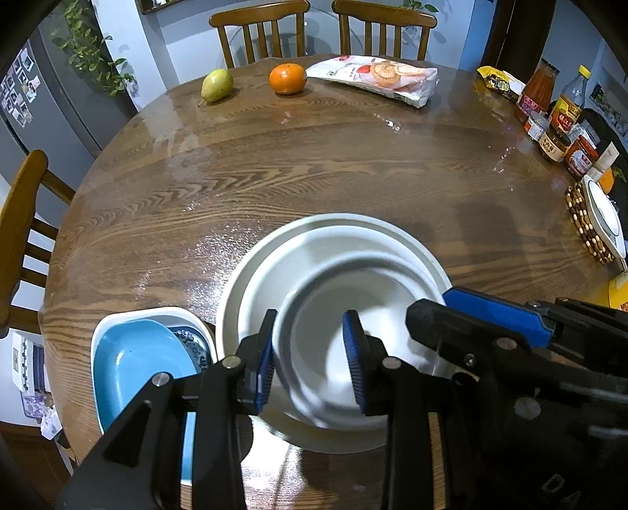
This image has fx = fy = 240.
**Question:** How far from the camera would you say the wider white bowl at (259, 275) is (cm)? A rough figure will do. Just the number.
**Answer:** 13

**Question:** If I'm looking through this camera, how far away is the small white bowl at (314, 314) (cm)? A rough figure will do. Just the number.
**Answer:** 11

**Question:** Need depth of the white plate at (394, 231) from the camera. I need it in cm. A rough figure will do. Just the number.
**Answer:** 14

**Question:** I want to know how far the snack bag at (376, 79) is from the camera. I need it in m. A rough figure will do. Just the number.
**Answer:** 0.28

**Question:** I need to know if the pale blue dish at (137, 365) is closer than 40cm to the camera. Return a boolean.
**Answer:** true

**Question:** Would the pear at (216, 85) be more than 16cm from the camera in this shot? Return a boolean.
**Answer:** true

